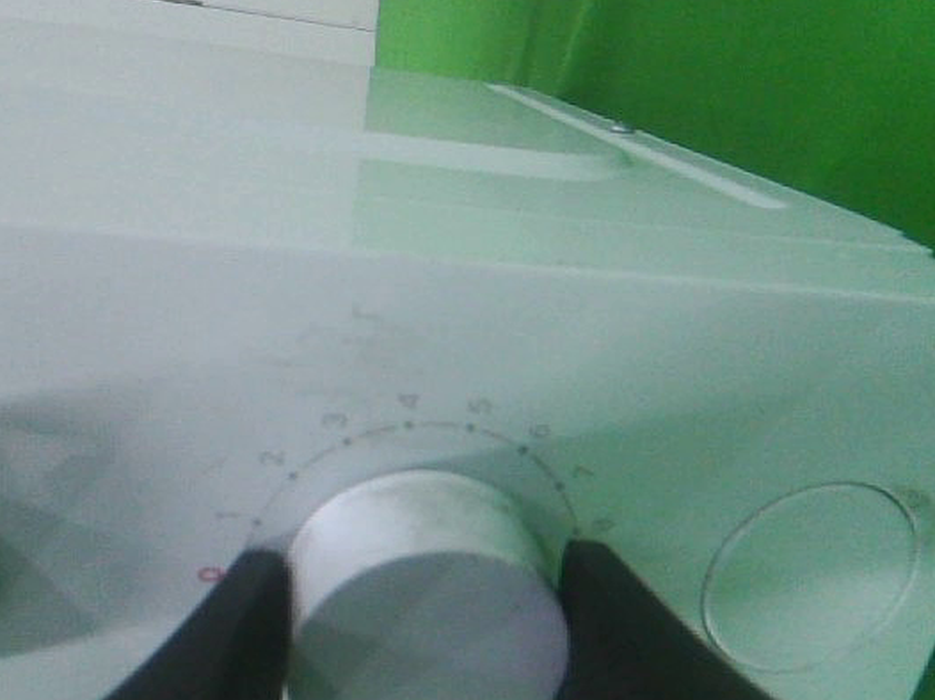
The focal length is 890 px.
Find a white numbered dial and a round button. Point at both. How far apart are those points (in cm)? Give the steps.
White numbered dial: pixel (427, 617), depth ~ 10.8 cm
Round button: pixel (809, 571), depth ~ 13.4 cm
Offset across the image ~ 5.8 cm
Depth offset = 13.4 - 10.8 = 2.6 cm
Total distance = sqrt(offset across the image**2 + depth offset**2) = sqrt(5.8**2 + 2.6**2) = 6.4 cm
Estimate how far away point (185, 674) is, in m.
0.087
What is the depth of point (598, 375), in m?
0.115
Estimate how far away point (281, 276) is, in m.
0.104
